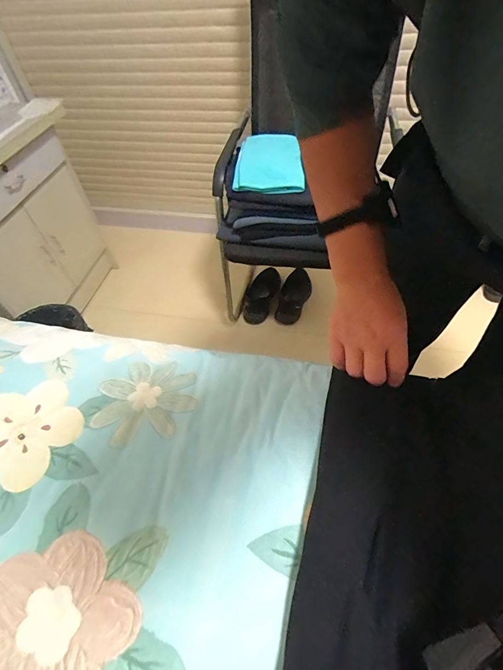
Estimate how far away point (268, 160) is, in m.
0.94
